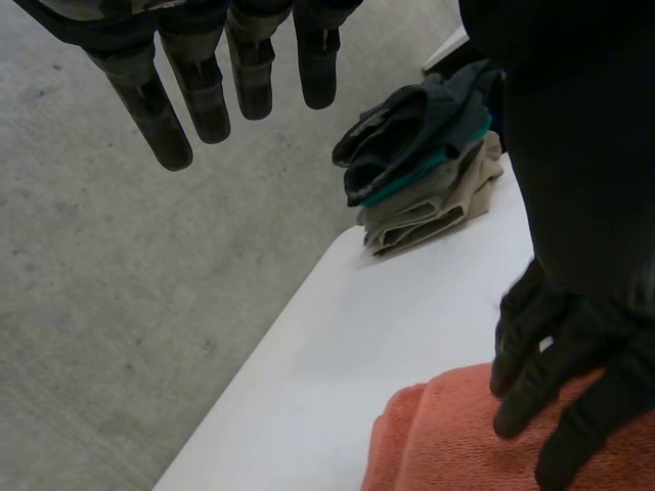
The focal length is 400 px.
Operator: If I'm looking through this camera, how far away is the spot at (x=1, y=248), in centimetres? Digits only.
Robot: 56
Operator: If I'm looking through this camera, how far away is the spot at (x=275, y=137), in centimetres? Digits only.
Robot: 98
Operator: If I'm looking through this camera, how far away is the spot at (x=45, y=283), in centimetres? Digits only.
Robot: 58
